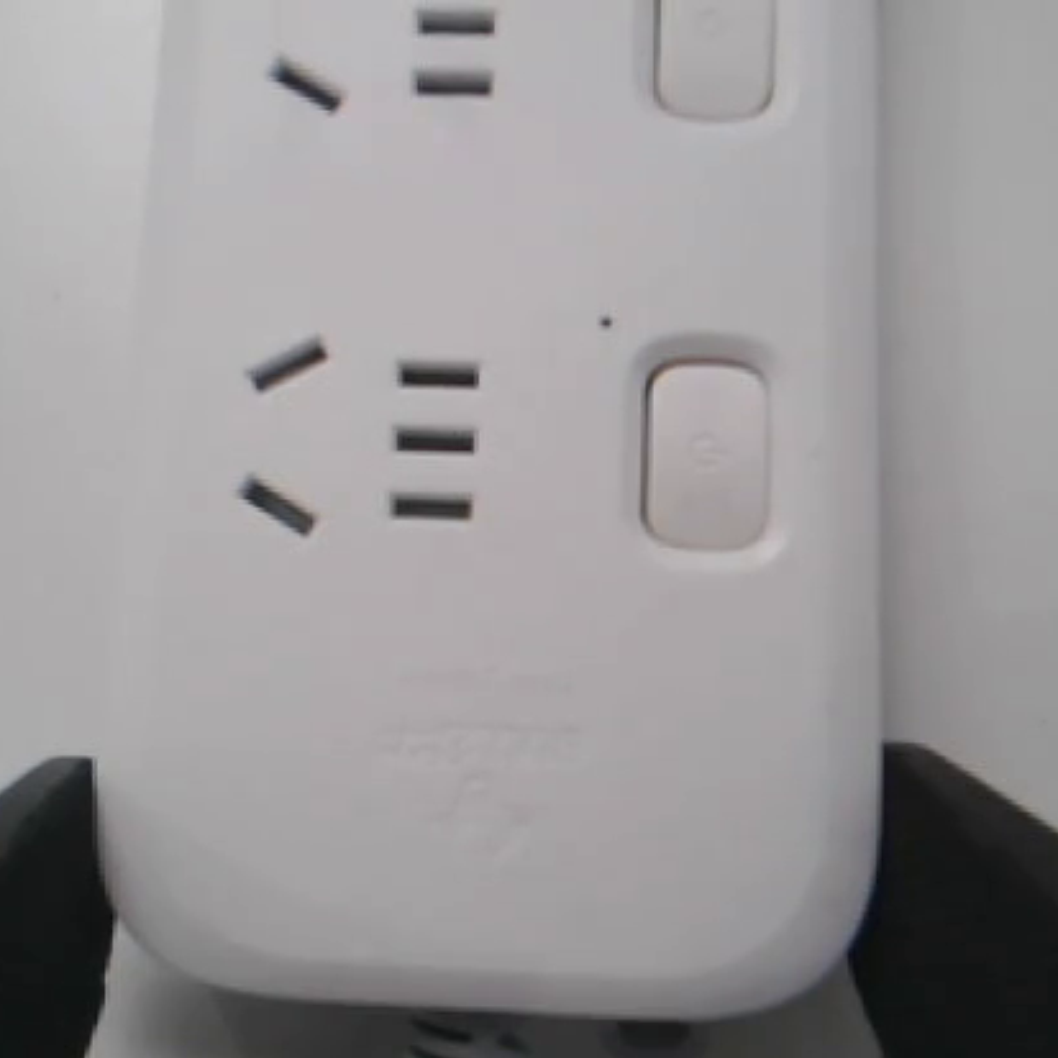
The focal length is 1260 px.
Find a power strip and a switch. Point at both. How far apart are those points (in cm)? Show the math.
Power strip: pixel (493, 716), depth ≈ 10.9 cm
Switch: pixel (710, 408), depth ≈ 11.4 cm
Gap in the image plane ≈ 3.4 cm
Depth gap = 11.4 − 10.9 = 0.5 cm
Distance = √(gap in the image plane² + depth gap²) = √(3.4² + 0.5²) = 3.4 cm
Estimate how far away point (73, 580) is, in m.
0.142
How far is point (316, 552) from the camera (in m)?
0.113
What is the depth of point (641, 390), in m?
0.114
